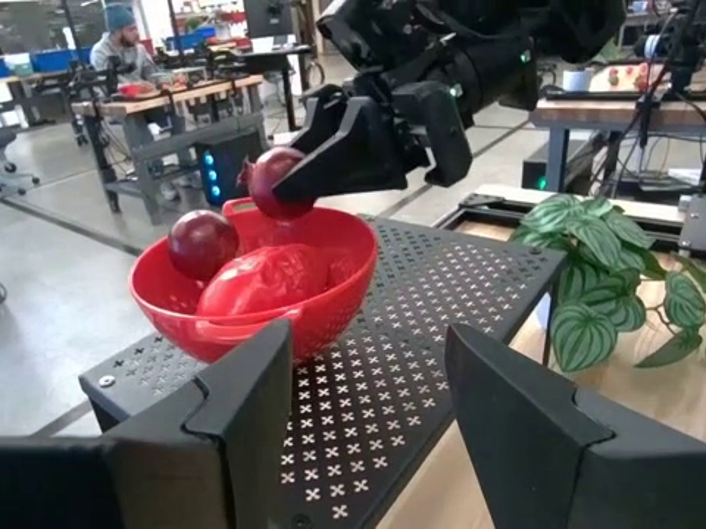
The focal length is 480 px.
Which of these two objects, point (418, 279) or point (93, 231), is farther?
point (93, 231)

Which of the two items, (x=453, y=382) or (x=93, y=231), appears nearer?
(x=453, y=382)

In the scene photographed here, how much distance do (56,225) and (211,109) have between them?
155.1 centimetres

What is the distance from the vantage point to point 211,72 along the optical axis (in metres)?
3.863

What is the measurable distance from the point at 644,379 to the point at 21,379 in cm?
225.2

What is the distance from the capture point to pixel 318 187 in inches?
11.66

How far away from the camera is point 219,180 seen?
12.210 feet

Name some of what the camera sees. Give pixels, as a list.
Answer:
- rack (446, 318)
- red bowl (174, 300)

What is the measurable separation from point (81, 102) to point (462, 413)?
4.498 meters

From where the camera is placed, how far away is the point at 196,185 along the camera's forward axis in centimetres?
402.6

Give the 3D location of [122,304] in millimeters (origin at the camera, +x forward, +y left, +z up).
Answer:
(2431, 1207, -213)

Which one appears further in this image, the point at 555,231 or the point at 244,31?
the point at 244,31

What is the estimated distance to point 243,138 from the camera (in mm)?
3797

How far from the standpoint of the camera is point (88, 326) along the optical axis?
2.257 m

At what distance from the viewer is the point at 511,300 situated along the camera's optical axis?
0.355 metres

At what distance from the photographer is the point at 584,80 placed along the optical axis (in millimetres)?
1933

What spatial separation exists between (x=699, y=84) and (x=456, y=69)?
5.960 ft

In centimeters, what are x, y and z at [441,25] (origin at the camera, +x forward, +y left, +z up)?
(31.6, -5.8, 15.7)
